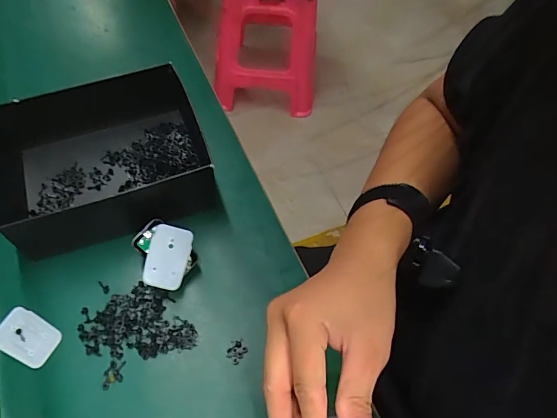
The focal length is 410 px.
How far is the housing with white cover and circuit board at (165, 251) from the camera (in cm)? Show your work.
Opposite edges: (161, 220), (161, 289)
Physical size ≈ 7.8 cm
Size in the image = 289 - 220 = 69 px
Depth = focal length · physical size / size in the image = 410 · 7.8 / 69 = 46.3 cm
